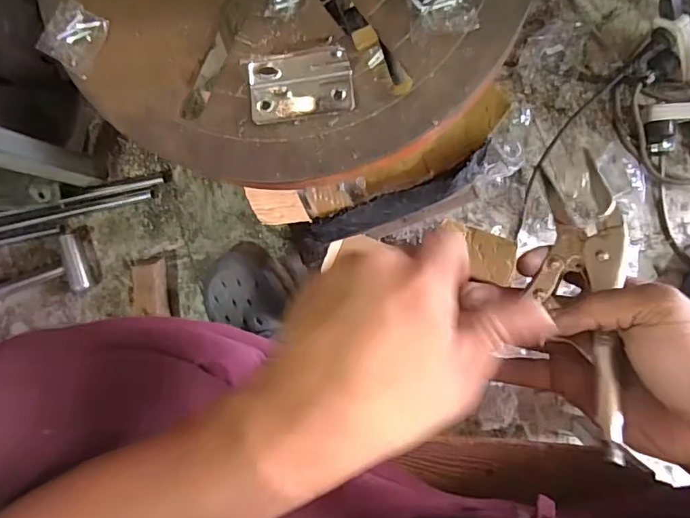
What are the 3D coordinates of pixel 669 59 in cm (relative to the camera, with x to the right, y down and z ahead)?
(45.0, -27.7, 69.9)

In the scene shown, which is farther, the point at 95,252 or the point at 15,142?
the point at 95,252

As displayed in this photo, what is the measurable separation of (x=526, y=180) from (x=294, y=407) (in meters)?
0.656

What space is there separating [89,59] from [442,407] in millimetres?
286

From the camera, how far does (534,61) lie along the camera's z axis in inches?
30.58

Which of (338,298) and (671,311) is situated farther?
(671,311)

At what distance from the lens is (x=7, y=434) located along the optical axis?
0.308 metres

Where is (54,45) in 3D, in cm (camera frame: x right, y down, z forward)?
(-17.7, -13.1, 31.6)

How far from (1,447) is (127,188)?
0.656m

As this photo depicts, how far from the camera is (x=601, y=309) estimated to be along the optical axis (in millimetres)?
297

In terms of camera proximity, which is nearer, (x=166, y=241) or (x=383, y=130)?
(x=383, y=130)

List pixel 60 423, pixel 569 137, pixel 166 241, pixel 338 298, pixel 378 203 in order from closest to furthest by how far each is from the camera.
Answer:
pixel 338 298 < pixel 60 423 < pixel 378 203 < pixel 569 137 < pixel 166 241

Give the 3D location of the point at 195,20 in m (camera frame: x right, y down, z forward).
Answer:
(-0.089, -0.142, 0.306)

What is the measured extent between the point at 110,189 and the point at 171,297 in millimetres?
219

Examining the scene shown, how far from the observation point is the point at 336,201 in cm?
65.3

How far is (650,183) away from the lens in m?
0.759

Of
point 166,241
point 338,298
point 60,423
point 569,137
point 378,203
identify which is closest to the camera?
point 338,298

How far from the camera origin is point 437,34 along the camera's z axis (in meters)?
0.287

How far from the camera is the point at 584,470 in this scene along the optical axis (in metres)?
0.527

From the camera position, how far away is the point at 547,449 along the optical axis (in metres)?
0.545

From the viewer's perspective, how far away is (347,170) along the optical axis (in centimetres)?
29.6

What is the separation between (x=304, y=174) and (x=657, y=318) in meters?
0.210

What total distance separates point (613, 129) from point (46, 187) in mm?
896
